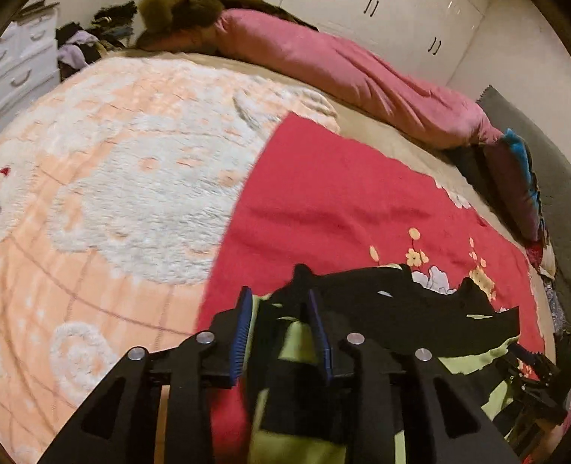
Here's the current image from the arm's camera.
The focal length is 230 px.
<question>Next: the surface at 315,163 or the surface at 231,232, which is closer to the camera?</question>
<answer>the surface at 231,232</answer>
<question>Camera-to-surface at 457,187 range? A rough figure will do. Spell it out.</question>
<answer>forty-nine centimetres</answer>
<question>Between the surface at 445,148 and the surface at 152,295, how far is it? A rough figure will do. Spell it out.</question>
<answer>eighty-four centimetres</answer>
<question>What is the Euclidean distance between the surface at 303,128 and the surface at 315,163? A rough figure will do. Spell it out.</question>
<answer>eight centimetres</answer>
<question>70 centimetres: is the surface at 303,128 farther than that from the camera?</question>
<answer>no</answer>
<question>Does the surface at 445,148 fall at a range of less than 30 centimetres from the camera?</question>
<answer>no</answer>
<question>Depth reading at the surface at 152,295? A rough figure will do. Spell it out.</question>
<answer>fourteen centimetres</answer>
